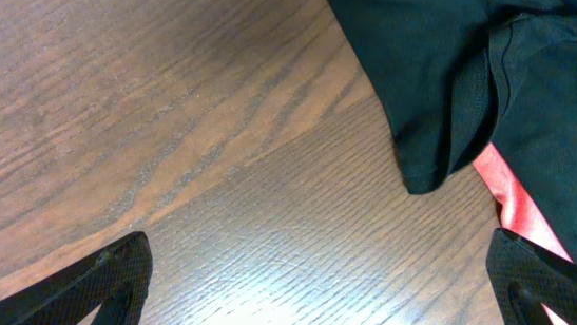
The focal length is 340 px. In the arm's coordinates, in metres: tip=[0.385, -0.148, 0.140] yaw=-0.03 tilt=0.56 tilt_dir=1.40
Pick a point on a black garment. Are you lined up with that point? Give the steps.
Black garment: at (501, 33)
Spot straight below the gripper: (298, 209)
Offset right in the picture: about 0.137 m
Offset up in the picture: about 0.123 m
Picture right, in the arm's axes = (cos(yaw), sin(yaw)) = (cos(-0.03), sin(-0.03)) = (1.000, -0.030)
Picture up, in the arm's axes = (-sin(yaw), cos(yaw)) = (0.030, 1.000)
Move = offset right * picture right + offset up * picture up = 0.137 * (1.000, -0.030) + 0.123 * (0.030, 1.000) = (0.141, 0.119) m
Goal = tip + move = (0.385, -0.148) + (0.141, 0.119) = (0.526, -0.029) m
Length of the move = sqrt(0.141^2 + 0.119^2) = 0.185 m
Lined up (within 0.02 m)? 0.185 >= 0.02, so no
